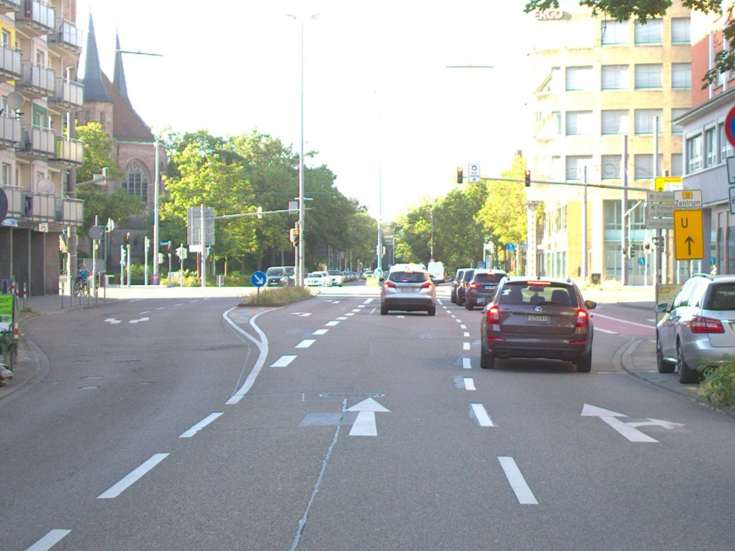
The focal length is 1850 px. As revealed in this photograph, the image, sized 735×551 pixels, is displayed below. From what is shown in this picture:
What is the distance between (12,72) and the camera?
74709mm

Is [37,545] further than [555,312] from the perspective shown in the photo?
No

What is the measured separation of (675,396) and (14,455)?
9289mm

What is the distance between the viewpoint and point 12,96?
252ft

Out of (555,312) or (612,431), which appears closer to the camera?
(612,431)

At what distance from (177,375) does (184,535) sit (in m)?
16.3

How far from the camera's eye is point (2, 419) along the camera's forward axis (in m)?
19.7

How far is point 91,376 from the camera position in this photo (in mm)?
27233

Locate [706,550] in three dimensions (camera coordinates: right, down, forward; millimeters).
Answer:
(1826, 1471, 9926)

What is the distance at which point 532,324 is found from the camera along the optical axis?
27.5m

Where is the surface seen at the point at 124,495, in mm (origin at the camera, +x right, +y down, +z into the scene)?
(-1607, 1448, 12252)

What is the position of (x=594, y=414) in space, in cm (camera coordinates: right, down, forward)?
(234, 143, 1902)

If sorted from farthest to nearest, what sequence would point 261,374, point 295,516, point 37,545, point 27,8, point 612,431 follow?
point 27,8 > point 261,374 > point 612,431 > point 295,516 > point 37,545

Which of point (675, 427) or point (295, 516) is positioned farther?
point (675, 427)

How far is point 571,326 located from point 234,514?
16.7m

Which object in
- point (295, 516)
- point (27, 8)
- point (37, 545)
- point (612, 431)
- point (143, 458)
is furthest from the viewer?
point (27, 8)

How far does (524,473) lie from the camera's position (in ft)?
44.0

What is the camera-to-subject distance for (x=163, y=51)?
6147 cm

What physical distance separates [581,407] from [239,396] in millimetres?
4127

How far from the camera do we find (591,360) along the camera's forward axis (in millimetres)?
27671

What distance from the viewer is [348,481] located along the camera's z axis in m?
12.7

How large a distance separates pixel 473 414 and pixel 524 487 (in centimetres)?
615

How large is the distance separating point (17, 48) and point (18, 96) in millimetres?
3843
